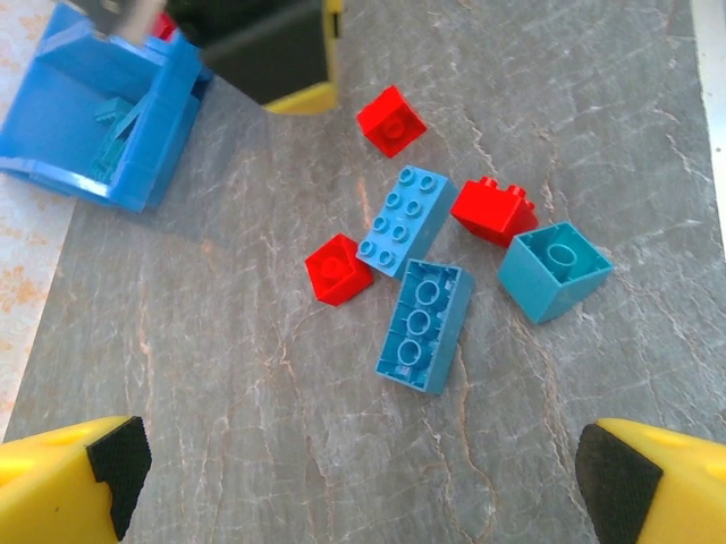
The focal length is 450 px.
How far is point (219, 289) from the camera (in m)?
0.371
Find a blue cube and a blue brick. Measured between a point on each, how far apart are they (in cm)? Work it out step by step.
Blue cube: pixel (410, 221), depth ≈ 25.2 cm
Blue brick: pixel (427, 322), depth ≈ 23.9 cm
Offset across the image ≈ 5.6 cm
Depth offset = 25.2 - 23.9 = 1.3 cm
Total distance = √(offset across the image² + depth offset²) = √(5.6² + 1.3²) = 5.7 cm
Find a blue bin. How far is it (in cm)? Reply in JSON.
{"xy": [53, 138], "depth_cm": 55.9}
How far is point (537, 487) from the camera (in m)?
0.195
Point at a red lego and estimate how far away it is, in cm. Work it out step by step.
Location: (389, 121)
Edge pixels: (373, 102), (407, 144)
Size in the image = √((407 - 373)² + (144 - 102)²) = 54 px
Real size ≈ 3.5 cm
Distance = focal length · real size / size in the image = 450 · 3.5 / 54 = 29.2 cm
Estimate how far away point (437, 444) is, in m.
0.226
